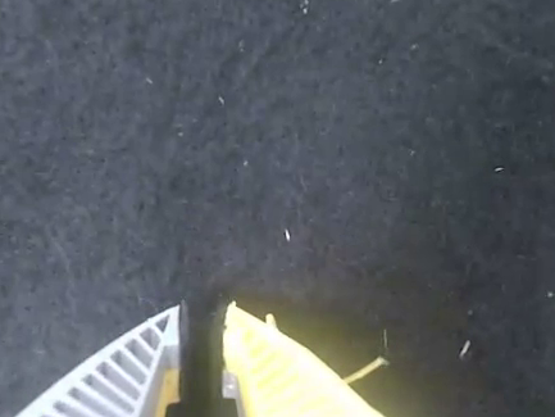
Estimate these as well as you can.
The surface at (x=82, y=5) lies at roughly 129 millimetres from the camera.
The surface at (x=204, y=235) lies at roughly 130 millimetres from the camera.
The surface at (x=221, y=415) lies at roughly 127 millimetres from the camera.
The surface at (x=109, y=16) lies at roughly 130 millimetres from the camera.
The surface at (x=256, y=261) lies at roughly 131 millimetres from the camera.
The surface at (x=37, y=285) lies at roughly 123 millimetres from the camera.
